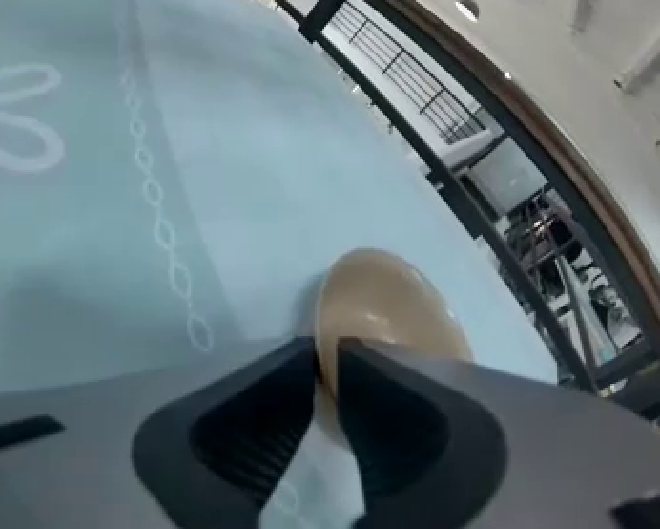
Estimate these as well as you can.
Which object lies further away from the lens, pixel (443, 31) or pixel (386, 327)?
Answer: Pixel (443, 31).
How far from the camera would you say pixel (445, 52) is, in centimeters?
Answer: 48.4 centimeters.
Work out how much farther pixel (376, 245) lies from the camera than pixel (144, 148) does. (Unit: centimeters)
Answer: 11.7 centimeters.
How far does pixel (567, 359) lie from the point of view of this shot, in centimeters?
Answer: 55.4 centimeters.
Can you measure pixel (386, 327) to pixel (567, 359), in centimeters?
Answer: 65.2 centimeters.
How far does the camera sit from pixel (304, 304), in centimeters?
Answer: 18.1 centimeters.
